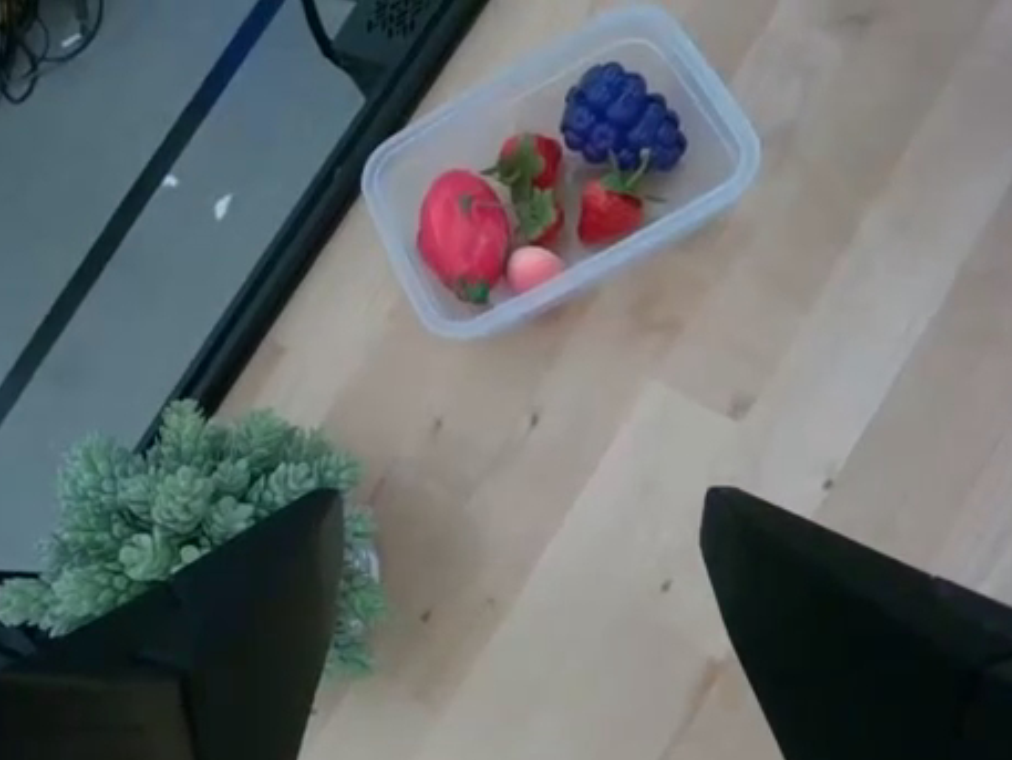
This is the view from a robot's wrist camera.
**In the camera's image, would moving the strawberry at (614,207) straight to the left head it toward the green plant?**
yes

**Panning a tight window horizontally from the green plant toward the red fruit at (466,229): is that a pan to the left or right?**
right

